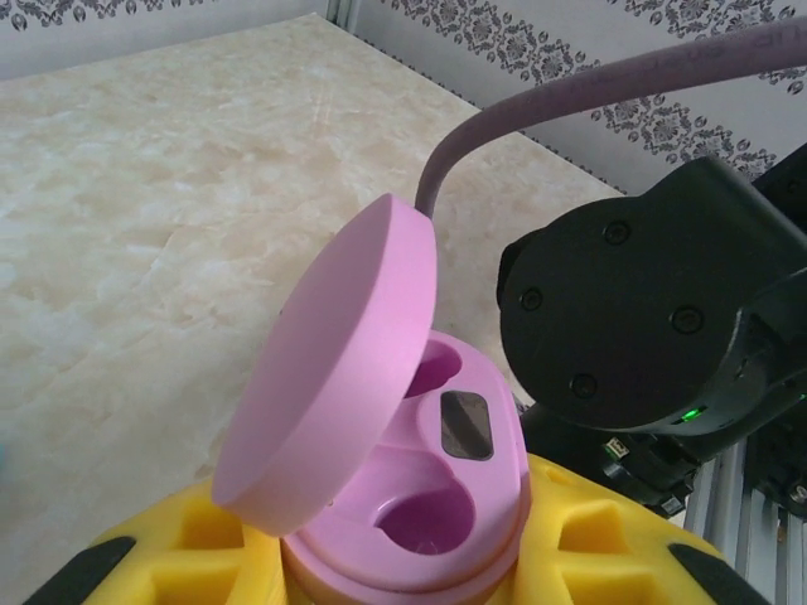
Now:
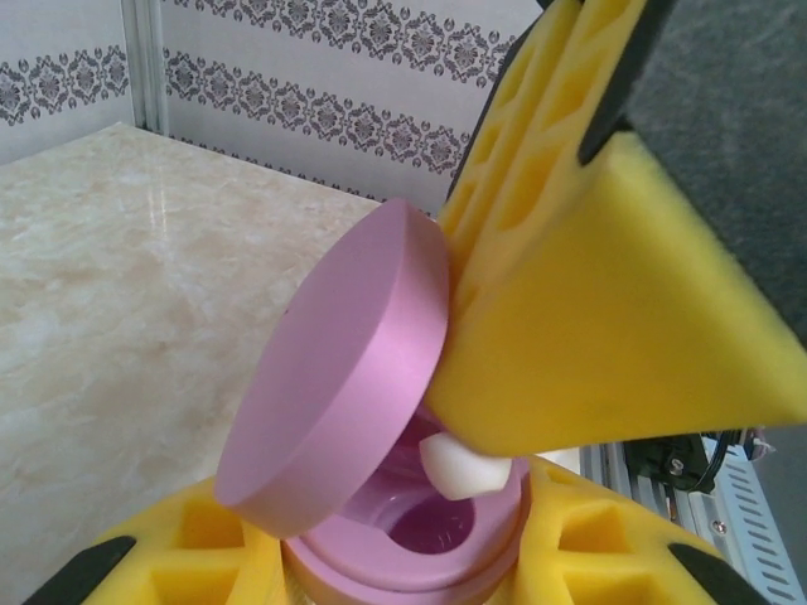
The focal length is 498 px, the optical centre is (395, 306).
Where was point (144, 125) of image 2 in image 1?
[334, 19]
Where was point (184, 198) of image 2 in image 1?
[364, 101]
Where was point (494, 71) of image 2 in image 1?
[721, 31]
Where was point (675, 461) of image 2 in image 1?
[800, 489]
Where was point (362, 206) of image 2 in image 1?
[531, 149]
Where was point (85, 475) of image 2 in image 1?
[261, 329]
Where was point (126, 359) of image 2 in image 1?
[302, 240]
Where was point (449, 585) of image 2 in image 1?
moved
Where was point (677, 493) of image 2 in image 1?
[791, 518]
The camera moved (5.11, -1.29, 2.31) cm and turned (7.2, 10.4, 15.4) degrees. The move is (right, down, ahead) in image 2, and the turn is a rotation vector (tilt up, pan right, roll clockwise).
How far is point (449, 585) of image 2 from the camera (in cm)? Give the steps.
Same point in image 1: it moved, so can't triangulate
Estimated depth ≈ 6.3 cm
